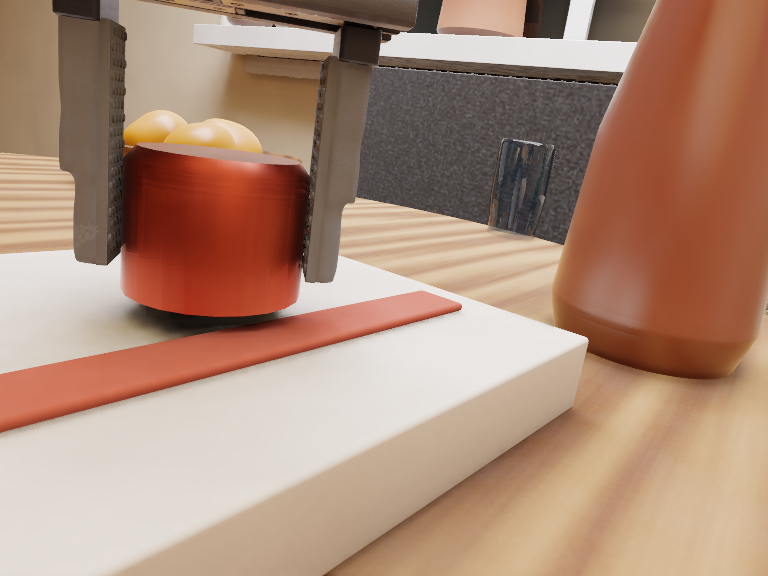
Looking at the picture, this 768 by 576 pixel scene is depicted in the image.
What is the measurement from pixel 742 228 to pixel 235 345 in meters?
0.270

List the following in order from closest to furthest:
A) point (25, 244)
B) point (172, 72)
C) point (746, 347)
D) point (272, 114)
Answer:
point (746, 347), point (25, 244), point (272, 114), point (172, 72)

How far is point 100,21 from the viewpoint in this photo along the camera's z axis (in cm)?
17.3

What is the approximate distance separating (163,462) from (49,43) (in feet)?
10.671

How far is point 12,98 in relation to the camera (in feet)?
9.915

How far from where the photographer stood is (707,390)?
323 mm

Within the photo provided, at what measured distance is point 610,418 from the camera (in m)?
0.270

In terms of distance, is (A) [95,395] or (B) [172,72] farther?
(B) [172,72]

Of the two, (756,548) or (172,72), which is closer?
(756,548)

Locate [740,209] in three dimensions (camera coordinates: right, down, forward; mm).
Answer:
(186, -41, 310)

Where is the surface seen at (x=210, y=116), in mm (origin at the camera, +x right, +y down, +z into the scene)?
(-649, -642, 2222)

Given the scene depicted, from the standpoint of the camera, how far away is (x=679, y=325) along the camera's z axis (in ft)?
1.059

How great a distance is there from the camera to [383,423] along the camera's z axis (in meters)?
0.162

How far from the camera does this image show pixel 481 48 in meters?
1.397

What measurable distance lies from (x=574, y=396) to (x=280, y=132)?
191.2 cm

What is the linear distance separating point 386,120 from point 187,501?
138.7 centimetres

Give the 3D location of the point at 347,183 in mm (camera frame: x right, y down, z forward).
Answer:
(-12, -35, 198)

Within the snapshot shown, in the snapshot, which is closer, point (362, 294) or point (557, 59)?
point (362, 294)

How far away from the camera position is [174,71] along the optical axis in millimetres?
2300

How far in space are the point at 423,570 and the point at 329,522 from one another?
3.3 cm

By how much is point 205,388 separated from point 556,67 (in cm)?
132.2

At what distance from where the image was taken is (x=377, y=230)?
2.205ft

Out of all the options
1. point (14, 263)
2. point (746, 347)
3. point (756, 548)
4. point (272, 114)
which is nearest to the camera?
point (756, 548)
